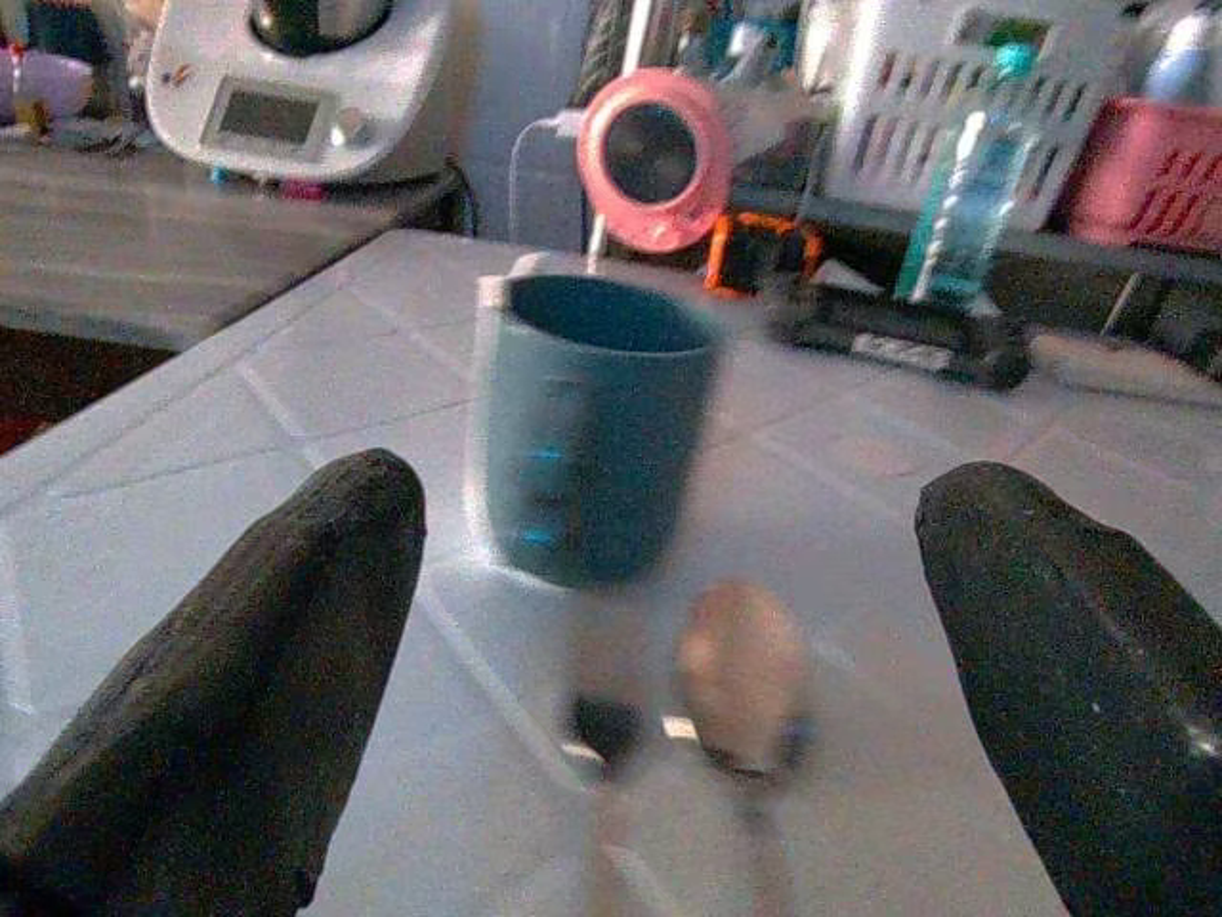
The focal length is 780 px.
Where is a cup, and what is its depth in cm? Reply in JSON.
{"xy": [600, 367], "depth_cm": 21.1}
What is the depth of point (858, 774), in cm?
20.4
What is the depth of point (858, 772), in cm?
20.4
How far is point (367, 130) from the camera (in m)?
0.744
